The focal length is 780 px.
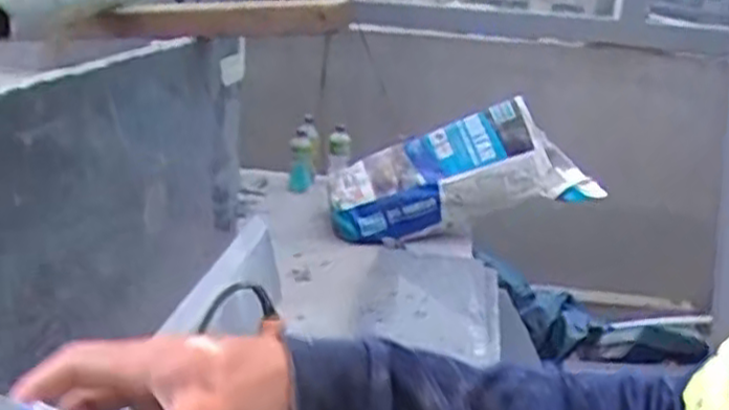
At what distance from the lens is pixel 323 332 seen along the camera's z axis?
1256 mm

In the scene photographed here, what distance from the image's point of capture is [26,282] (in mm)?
646

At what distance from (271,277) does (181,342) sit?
0.890m

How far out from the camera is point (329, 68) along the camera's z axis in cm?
205.5

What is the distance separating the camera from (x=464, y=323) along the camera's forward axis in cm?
126.1

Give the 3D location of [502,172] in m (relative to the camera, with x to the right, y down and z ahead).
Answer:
(0.274, -0.066, 1.556)

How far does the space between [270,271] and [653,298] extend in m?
1.510

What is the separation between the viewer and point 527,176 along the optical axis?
1.581 m

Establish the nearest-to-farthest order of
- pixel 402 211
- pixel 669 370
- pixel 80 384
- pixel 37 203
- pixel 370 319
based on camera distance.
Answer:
1. pixel 80 384
2. pixel 37 203
3. pixel 370 319
4. pixel 402 211
5. pixel 669 370

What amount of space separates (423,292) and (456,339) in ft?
0.447

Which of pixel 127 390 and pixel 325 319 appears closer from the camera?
pixel 127 390

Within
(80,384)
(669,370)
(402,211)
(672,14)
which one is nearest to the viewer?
(80,384)

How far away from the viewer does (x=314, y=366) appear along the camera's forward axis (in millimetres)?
365

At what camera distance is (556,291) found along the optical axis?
2.157m

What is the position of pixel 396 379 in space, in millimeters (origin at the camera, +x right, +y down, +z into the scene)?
(16, 86, 384)

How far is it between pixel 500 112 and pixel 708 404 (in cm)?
121.8

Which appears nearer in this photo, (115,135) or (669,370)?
(115,135)

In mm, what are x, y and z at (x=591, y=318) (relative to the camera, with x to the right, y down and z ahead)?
(619, 310, 2131)

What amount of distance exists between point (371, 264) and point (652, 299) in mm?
1253

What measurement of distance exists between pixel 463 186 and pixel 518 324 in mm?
671

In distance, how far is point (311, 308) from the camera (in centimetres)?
133.8

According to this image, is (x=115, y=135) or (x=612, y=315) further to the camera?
(x=612, y=315)

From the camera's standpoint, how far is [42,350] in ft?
2.210
